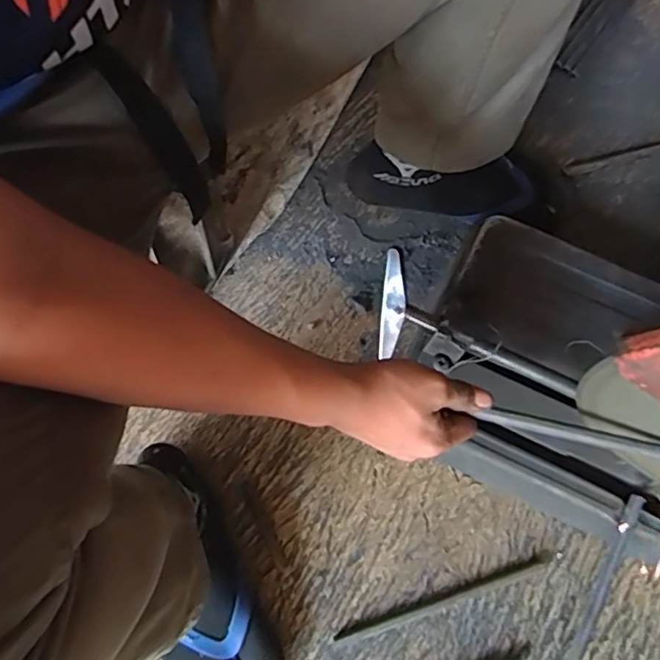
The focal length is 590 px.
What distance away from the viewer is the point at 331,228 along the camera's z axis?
70.8 centimetres

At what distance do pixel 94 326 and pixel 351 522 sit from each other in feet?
1.43

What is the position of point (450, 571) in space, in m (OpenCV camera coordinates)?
(0.121, 0.246, 0.600)

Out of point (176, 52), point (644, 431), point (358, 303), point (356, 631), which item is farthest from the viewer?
point (358, 303)

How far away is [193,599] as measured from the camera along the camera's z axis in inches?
17.02

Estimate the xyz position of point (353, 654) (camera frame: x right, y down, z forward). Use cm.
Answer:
(2.2, 31.8, 56.9)

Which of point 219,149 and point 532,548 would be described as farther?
point 532,548

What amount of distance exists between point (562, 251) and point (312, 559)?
1.350 feet

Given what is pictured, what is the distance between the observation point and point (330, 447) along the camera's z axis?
24.87 inches

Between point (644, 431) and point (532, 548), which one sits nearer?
point (644, 431)

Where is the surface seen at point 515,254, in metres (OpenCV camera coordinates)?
(0.192, -0.078, 0.630)

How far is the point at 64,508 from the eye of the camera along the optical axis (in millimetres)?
225

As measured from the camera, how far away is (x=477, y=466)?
0.59 metres

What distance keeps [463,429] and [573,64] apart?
0.57m

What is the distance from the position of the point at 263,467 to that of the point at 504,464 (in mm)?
244

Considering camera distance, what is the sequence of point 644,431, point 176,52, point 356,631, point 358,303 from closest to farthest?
point 176,52
point 644,431
point 356,631
point 358,303

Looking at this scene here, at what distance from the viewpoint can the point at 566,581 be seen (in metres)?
0.60

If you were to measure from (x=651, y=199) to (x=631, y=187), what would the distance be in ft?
0.09

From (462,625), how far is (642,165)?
569 millimetres

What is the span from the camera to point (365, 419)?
1.330ft

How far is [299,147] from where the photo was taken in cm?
73.3

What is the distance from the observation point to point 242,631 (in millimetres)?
529
